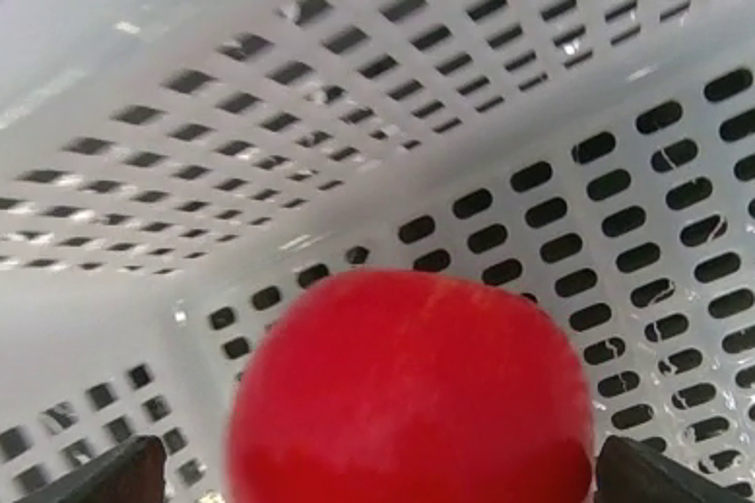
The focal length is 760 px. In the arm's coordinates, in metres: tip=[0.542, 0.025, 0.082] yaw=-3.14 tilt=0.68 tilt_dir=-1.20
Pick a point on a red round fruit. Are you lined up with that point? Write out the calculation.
Red round fruit: pixel (408, 445)
Spot straight below the gripper: (379, 456)
Error right in the picture ~ 0.008 m
Error up in the picture ~ 0.007 m
Picture right, in the arm's axes = (cos(yaw), sin(yaw)) = (cos(-3.14), sin(-3.14)) = (-1.000, -0.002)
Picture up, in the arm's axes = (-sin(yaw), cos(yaw)) = (0.002, -1.000)
Move = error right * picture right + error up * picture up = 0.008 * (-1.000, -0.002) + 0.007 * (0.002, -1.000) = (-0.008, -0.007) m
Goal = tip + move = (0.542, 0.025) + (-0.008, -0.007) = (0.534, 0.018) m
Distance to move = sqrt((-0.008)**2 + (-0.007)**2) = 0.011 m
Lined up (within 0.02 m)? 0.011 < 0.02, so yes
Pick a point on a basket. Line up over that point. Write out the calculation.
Basket: pixel (693, 115)
Spot straight below the gripper: (379, 456)
Error right in the picture ~ 0.058 m
Error up in the picture ~ 0.066 m
Picture right, in the arm's axes = (cos(yaw), sin(yaw)) = (cos(-3.14), sin(-3.14)) = (-1.000, -0.002)
Picture up, in the arm's axes = (-sin(yaw), cos(yaw)) = (0.002, -1.000)
Move = error right * picture right + error up * picture up = 0.058 * (-1.000, -0.002) + 0.066 * (0.002, -1.000) = (-0.058, -0.066) m
Goal = tip + move = (0.542, 0.025) + (-0.058, -0.066) = (0.484, -0.041) m
Distance to move = sqrt((-0.058)**2 + (-0.066)**2) = 0.088 m
Lined up before moving (within 0.02 m)? 0.088 >= 0.02, so no
